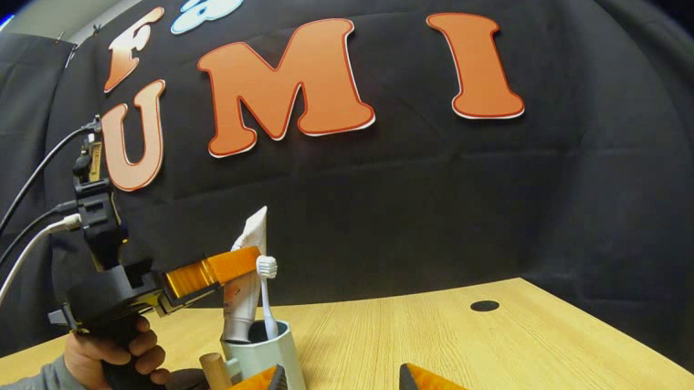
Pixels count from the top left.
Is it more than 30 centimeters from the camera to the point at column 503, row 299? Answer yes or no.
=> yes
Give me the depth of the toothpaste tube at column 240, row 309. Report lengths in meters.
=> ~0.256 meters
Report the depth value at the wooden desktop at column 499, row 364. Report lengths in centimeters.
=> ~27.1 centimeters
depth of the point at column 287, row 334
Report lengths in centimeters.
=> ~26.0 centimeters
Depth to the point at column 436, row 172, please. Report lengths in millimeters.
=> ~565 millimeters
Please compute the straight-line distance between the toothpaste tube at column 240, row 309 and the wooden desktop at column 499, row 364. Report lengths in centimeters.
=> ~30.8 centimeters
